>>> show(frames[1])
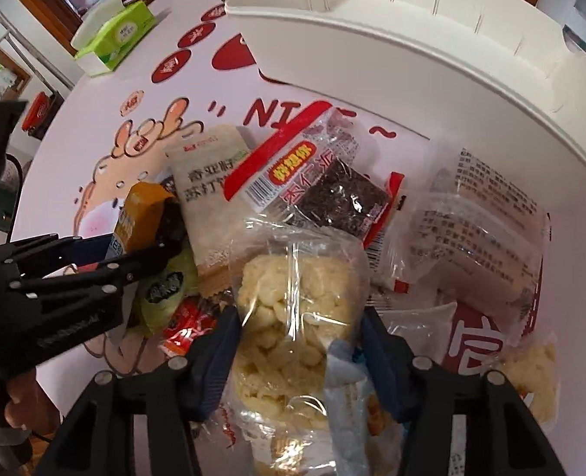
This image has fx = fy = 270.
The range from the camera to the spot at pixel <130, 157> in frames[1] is 22.1 centimetres.
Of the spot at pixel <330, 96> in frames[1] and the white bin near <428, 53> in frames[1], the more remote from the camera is the spot at pixel <330, 96> in frames[1].
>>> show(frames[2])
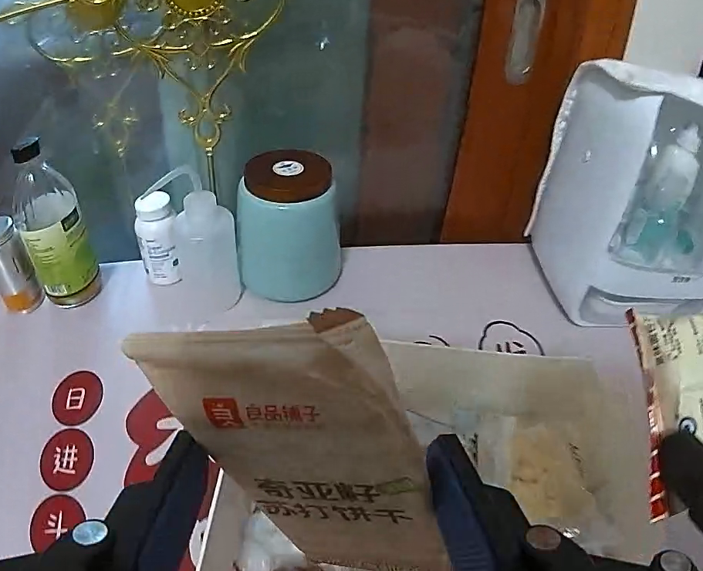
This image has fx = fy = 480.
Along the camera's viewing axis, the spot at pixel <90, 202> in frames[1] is 22.0 centimetres out.
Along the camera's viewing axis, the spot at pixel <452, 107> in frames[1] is 12.4 centimetres out.
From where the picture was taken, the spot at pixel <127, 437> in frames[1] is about 4.8 centimetres away.
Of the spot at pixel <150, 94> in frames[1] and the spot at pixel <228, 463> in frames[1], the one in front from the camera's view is the spot at pixel <228, 463> in frames[1].
